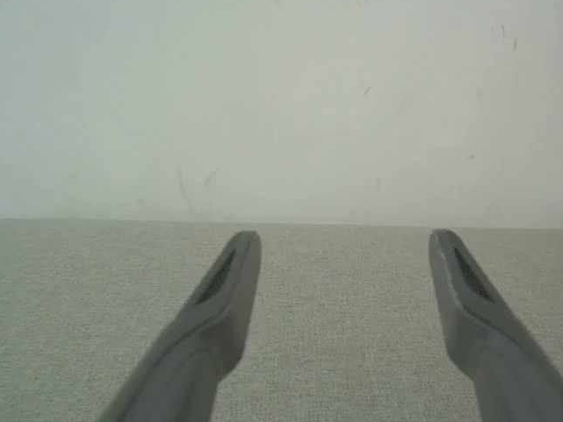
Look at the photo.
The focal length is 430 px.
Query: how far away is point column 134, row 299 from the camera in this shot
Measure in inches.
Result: About 14.0 in
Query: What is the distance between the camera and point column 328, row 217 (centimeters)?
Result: About 63.1 cm
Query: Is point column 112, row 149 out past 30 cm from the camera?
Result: Yes
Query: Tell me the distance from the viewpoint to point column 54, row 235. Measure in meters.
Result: About 0.472 m
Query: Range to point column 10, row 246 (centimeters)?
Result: About 45.2 cm
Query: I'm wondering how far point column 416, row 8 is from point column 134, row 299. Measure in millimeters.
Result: About 432 mm
